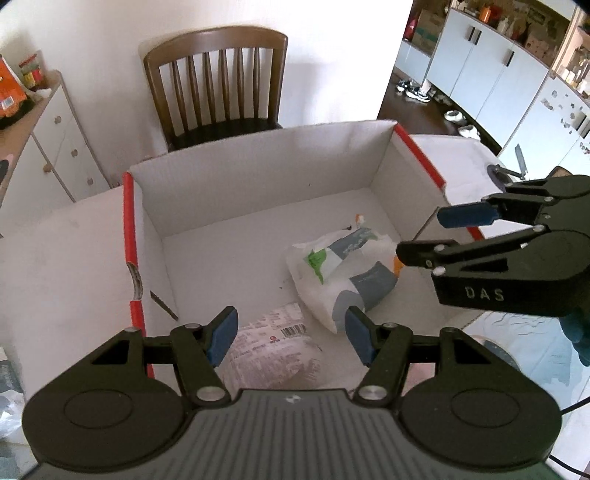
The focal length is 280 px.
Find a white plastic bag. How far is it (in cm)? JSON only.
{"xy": [342, 269], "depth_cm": 24.4}
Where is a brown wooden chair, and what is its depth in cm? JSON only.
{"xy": [216, 40], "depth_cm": 65.7}
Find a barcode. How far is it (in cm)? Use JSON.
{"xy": [294, 330], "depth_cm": 21.6}
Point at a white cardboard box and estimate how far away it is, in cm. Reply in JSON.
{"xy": [257, 192], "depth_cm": 28.8}
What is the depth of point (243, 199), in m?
0.29
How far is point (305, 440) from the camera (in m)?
0.04
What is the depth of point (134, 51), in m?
0.59
